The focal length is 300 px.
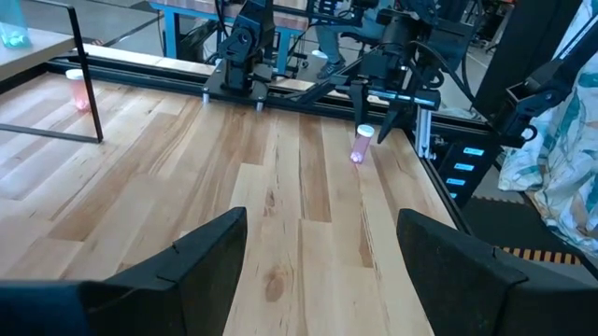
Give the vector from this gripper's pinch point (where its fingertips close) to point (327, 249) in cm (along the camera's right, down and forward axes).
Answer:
(2.1, 7.4, 24.6)

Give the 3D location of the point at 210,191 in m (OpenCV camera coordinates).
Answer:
(-0.118, 0.028, 0.397)

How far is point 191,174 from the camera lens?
41.8cm

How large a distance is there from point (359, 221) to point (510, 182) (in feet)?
7.495

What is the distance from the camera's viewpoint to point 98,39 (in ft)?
9.649

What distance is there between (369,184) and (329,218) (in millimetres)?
112

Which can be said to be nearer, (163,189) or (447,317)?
(447,317)

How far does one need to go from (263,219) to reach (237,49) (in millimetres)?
347

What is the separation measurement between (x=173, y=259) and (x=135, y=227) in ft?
1.019

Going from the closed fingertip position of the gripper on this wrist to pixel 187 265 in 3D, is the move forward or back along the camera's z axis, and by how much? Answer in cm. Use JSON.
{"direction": "back", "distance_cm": 4.6}

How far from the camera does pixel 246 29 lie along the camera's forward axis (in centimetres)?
53.5

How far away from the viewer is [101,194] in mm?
361

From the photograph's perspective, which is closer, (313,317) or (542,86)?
(313,317)

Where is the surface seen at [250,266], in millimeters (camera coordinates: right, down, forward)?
(-53, 101, 319)

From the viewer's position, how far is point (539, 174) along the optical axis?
7.270 ft

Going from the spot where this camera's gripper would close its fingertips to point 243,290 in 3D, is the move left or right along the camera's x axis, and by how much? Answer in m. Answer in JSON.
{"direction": "left", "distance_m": 0.066}

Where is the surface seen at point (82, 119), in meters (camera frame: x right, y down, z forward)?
(-0.348, -0.082, 0.477)

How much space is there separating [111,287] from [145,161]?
431mm

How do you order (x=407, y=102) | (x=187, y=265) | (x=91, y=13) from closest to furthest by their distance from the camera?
1. (x=187, y=265)
2. (x=407, y=102)
3. (x=91, y=13)

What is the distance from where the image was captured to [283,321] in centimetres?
27.9

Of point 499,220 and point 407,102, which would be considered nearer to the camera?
point 407,102

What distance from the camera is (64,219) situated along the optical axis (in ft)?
1.063

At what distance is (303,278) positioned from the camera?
31.9 centimetres

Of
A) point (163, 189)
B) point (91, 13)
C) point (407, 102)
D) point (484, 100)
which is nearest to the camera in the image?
point (163, 189)

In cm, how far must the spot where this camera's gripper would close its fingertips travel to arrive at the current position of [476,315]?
5.3

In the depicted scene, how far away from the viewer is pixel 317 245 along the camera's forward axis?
0.357m

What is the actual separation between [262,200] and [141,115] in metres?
0.284
